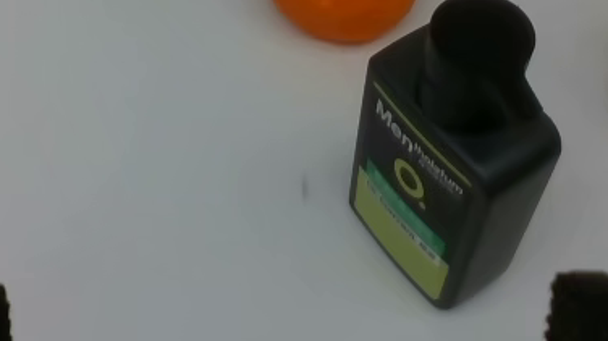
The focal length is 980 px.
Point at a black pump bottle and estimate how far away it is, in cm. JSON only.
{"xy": [458, 144], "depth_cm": 31.6}
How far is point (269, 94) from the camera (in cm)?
45.0
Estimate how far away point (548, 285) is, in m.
0.395
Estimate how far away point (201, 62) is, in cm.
46.1
